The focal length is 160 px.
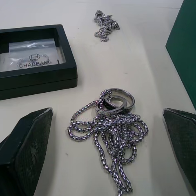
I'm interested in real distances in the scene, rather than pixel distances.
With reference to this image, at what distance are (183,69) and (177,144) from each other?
3.03 inches

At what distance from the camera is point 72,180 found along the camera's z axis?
3.26 inches

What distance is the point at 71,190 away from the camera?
0.263 feet

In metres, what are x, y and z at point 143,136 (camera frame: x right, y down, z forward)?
(0.028, 0.024, 0.099)

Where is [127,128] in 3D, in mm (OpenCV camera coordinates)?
(19, 20, 102)

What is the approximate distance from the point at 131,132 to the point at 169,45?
0.110 m

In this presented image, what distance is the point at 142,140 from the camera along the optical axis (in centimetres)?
10.0

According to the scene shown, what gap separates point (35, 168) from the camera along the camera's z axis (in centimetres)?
6.9

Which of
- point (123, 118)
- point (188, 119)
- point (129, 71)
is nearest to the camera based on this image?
point (188, 119)

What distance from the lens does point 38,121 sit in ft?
0.248

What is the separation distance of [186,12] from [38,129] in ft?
0.473

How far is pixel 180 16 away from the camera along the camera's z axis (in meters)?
0.144

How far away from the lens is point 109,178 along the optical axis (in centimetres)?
8.5

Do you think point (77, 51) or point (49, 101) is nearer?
point (49, 101)

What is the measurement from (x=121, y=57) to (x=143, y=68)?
0.93 inches

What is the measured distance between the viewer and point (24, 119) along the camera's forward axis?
7.3cm

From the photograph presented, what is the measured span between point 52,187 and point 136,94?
8.2 centimetres

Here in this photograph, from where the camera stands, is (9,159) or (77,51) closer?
(9,159)

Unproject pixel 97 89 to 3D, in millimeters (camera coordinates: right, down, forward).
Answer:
(0, -6, 124)

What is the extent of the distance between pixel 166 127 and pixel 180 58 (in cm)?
7.0

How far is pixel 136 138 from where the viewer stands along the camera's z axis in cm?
9.9

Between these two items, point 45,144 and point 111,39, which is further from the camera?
point 111,39

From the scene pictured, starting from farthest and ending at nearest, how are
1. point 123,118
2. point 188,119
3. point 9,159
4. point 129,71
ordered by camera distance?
1. point 129,71
2. point 123,118
3. point 188,119
4. point 9,159
